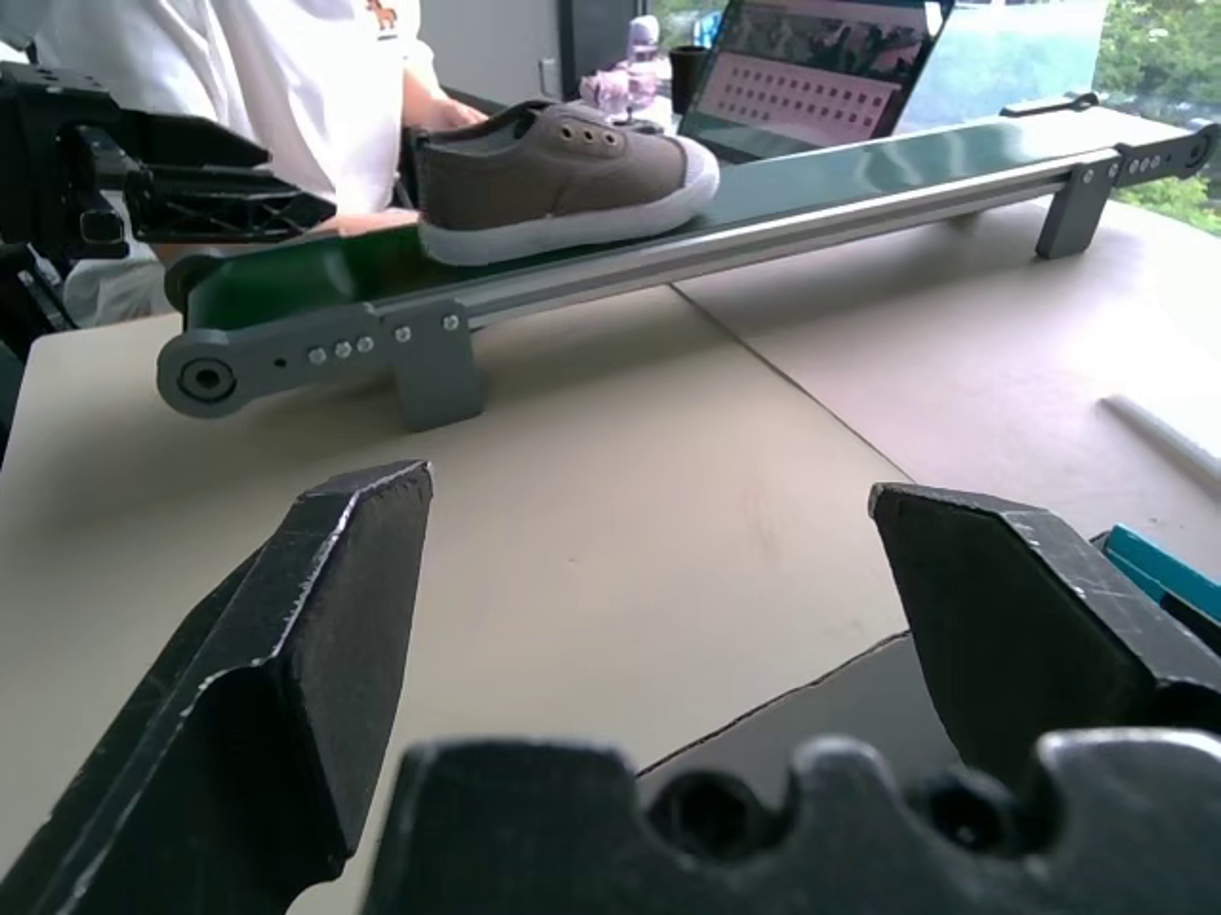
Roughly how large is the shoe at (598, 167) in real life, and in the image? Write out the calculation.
Real size ~ 14.2 cm
Endpoints: (421, 198), (705, 149)
Size in the image = sqrt((705 - 421)**2 + (198 - 149)**2) = 288 px
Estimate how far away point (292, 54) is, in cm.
76.8
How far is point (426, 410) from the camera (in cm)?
36.3
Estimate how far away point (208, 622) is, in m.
0.06
